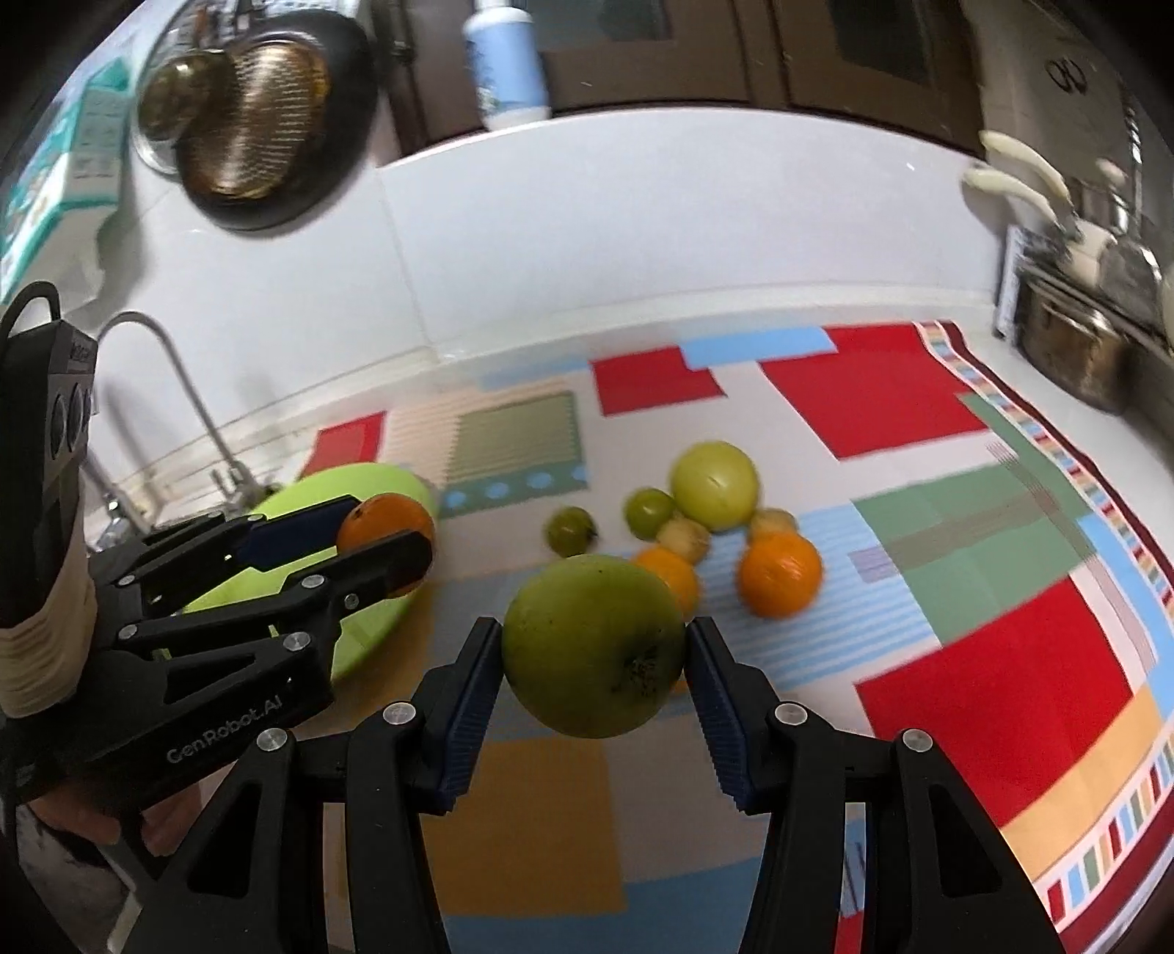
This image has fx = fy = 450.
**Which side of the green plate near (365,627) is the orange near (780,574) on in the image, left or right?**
right

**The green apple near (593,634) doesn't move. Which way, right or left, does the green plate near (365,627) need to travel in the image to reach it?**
right

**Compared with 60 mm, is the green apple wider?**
No

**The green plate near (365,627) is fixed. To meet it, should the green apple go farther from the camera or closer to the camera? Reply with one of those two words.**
farther

